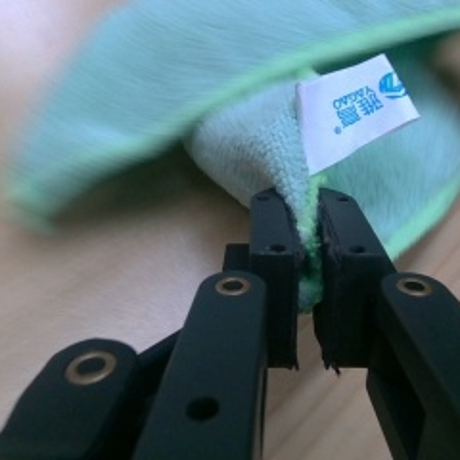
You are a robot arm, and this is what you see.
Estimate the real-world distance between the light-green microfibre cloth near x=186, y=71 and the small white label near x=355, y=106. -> around 78 mm
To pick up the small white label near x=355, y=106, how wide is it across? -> around 22 mm
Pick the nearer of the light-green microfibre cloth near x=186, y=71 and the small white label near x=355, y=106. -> the small white label
